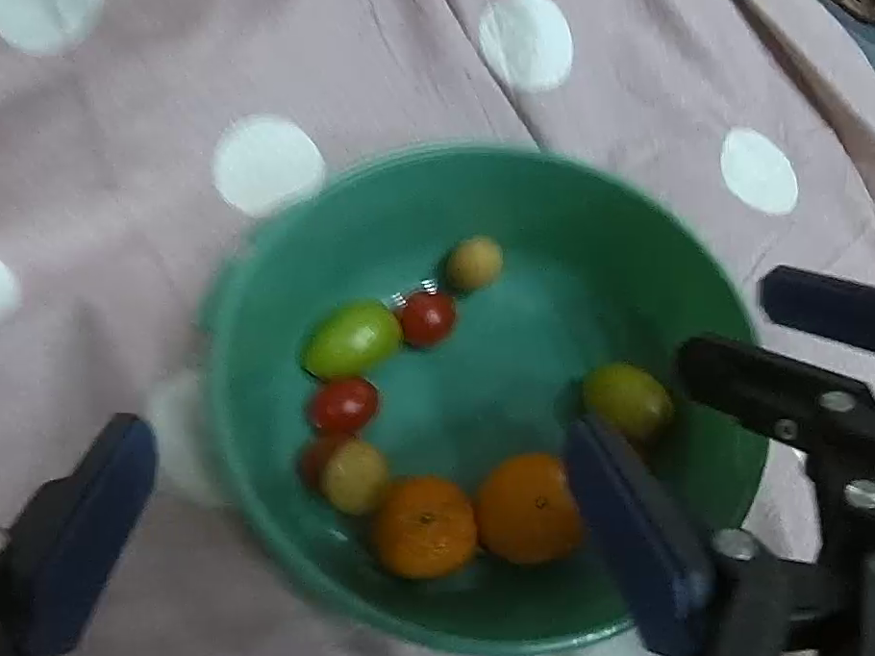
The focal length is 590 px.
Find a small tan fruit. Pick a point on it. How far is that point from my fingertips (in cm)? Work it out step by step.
Where the fingertips would meet: pixel (365, 418), depth ≈ 13.1 cm
Small tan fruit: pixel (472, 264), depth ≈ 28.2 cm
Forward = object depth - fingertip depth = 28.2 - 13.1 = 15.1 cm
Right of the fingertips ≈ 5.1 cm
Down from the fingertips ≈ -3.5 cm
Distance = √(forward² + right² + down²) = √(15.1² + 5.1² + (-3.5)²) = 16.3 cm
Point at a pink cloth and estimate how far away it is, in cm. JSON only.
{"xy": [76, 135], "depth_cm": 30.9}
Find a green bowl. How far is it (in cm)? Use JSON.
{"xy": [654, 252], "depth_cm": 24.3}
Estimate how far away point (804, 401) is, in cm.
9.8
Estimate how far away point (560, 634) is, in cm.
14.0
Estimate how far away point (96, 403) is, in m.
0.251
